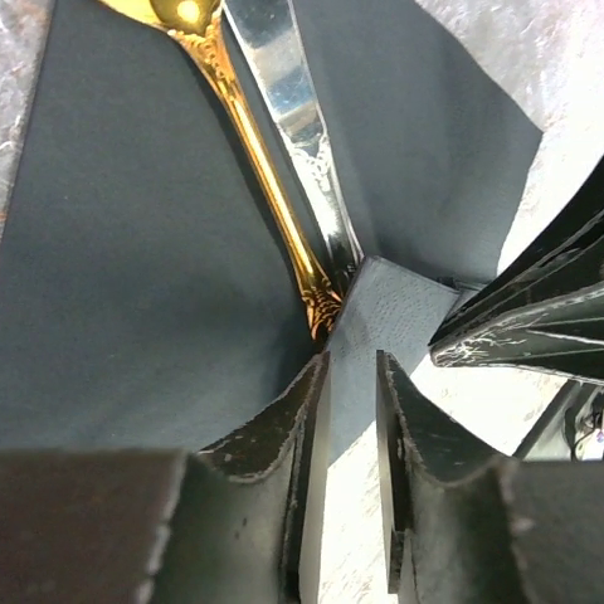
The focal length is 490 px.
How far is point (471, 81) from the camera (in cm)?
19.3
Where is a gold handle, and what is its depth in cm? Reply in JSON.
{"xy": [206, 49], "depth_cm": 11.8}
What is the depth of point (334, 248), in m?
0.17
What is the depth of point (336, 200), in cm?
16.1
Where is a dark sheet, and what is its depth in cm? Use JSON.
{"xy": [145, 324], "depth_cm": 12.8}
